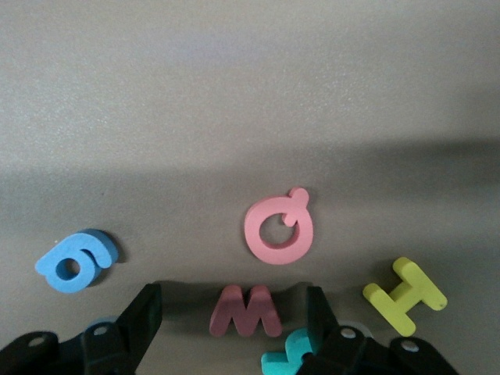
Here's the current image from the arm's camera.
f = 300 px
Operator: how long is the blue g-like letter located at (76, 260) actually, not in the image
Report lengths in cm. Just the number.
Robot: 3.5
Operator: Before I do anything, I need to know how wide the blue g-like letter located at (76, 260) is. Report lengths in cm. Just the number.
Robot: 2.4
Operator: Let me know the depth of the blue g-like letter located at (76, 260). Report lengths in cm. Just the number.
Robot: 14.0
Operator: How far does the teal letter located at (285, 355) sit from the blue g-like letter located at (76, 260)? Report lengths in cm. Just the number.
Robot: 11.5
